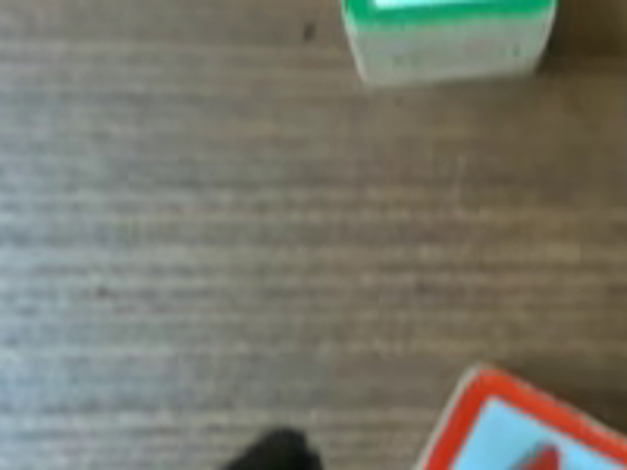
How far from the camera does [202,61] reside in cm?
18.0

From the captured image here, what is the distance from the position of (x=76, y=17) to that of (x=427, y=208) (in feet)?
0.222

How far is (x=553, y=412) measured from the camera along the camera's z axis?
0.136m

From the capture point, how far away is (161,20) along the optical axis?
18.2 centimetres

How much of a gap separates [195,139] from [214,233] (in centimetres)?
1.6

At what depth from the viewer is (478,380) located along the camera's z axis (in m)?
0.139

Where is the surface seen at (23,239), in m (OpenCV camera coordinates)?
(-0.044, 0.000, 0.180)

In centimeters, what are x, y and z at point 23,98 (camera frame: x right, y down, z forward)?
(-4.6, -2.3, 18.3)

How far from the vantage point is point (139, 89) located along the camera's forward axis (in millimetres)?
181

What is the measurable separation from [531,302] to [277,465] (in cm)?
8.5

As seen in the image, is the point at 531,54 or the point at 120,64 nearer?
the point at 531,54

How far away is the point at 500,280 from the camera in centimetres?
16.7

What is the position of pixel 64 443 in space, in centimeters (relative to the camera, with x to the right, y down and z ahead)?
(-3.6, 3.1, 17.4)

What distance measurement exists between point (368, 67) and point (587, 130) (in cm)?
3.9

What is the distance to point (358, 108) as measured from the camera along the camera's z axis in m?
0.174

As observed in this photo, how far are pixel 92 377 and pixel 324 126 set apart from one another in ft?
0.173

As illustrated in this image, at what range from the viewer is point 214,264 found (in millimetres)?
175

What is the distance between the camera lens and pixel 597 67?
16.9 centimetres

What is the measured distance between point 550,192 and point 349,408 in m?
0.047
